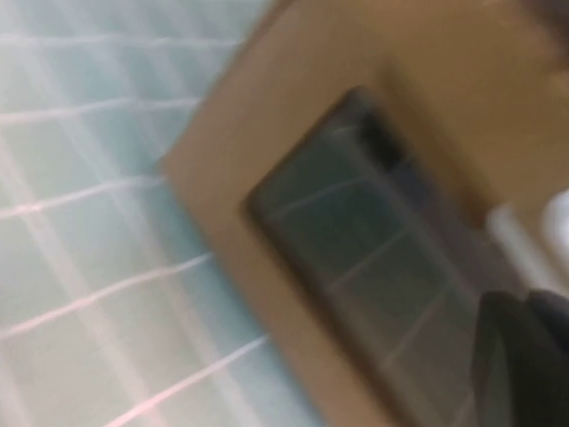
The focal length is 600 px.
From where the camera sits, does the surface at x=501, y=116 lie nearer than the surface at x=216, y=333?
yes

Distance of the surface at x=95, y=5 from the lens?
36.0 centimeters

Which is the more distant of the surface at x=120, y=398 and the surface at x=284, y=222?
the surface at x=284, y=222

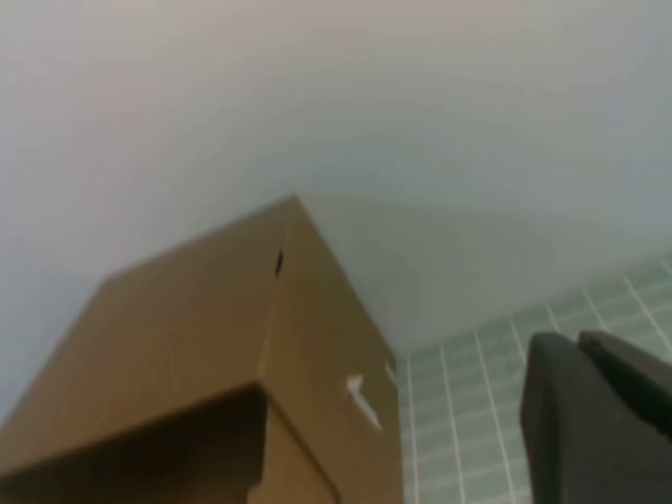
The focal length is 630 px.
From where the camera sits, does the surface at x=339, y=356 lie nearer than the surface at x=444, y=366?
yes

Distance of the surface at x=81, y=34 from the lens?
60.3 centimeters

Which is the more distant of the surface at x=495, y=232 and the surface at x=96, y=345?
the surface at x=495, y=232

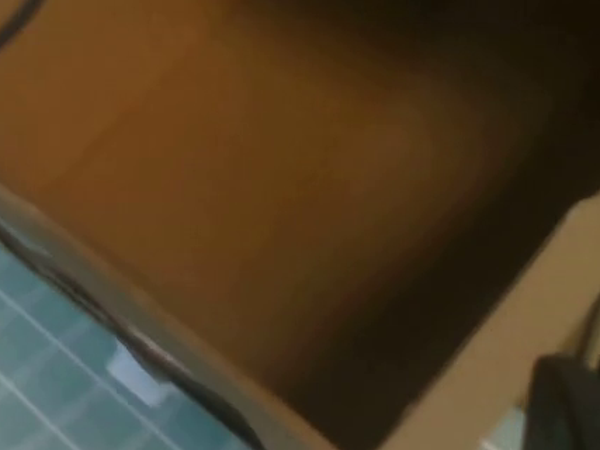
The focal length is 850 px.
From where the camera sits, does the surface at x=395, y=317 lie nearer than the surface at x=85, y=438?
yes

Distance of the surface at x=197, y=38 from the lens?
54.0 centimeters

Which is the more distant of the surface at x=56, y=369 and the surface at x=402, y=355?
the surface at x=56, y=369

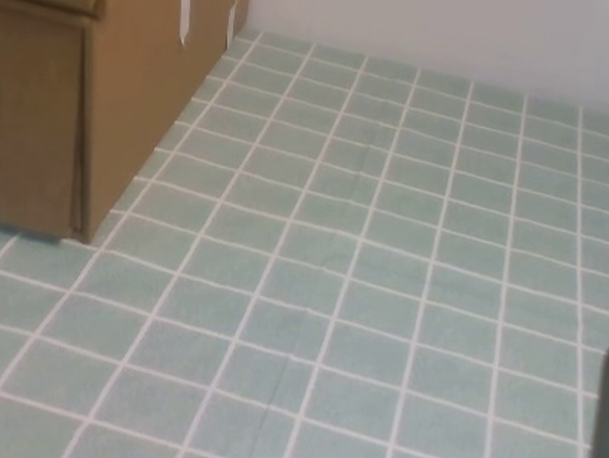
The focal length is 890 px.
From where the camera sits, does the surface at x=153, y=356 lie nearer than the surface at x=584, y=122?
yes

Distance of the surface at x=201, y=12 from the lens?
63.4 centimeters

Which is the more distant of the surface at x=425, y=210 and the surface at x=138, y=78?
the surface at x=425, y=210

